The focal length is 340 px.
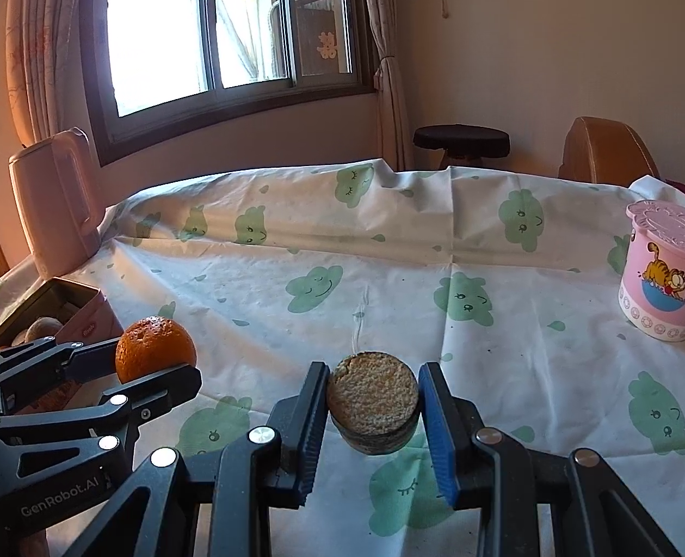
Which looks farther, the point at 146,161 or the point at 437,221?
the point at 146,161

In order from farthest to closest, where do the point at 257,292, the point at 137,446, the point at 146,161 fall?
the point at 146,161 > the point at 257,292 > the point at 137,446

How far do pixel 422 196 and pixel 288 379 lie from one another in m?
0.214

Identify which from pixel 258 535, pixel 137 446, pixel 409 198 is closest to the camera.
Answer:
pixel 258 535

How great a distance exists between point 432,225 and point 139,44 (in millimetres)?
1449

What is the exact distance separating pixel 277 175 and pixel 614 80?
2.268 meters

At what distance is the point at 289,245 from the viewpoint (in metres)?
0.352

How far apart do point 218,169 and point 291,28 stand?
0.915 meters

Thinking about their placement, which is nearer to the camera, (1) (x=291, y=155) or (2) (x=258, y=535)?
(2) (x=258, y=535)

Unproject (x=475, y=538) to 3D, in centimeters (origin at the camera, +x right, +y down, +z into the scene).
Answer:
(5.4, 11.2, 10.2)

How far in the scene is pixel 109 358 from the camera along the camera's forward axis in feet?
0.490

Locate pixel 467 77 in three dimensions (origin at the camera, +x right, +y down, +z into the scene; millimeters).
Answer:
(834, -1410, 1905)

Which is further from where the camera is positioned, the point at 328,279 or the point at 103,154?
the point at 103,154

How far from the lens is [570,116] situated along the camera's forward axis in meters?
1.611

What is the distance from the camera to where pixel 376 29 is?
174.1 cm

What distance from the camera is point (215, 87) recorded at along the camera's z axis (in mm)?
1264

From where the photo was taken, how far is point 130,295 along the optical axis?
12.10 inches

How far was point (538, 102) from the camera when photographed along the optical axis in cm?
169.7

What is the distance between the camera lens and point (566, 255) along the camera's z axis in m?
0.255

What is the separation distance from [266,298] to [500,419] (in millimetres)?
201

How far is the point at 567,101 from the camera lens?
1.568 meters

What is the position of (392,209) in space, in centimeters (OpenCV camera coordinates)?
(4.7, -6.6, 31.1)

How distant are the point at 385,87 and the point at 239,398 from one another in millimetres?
2276
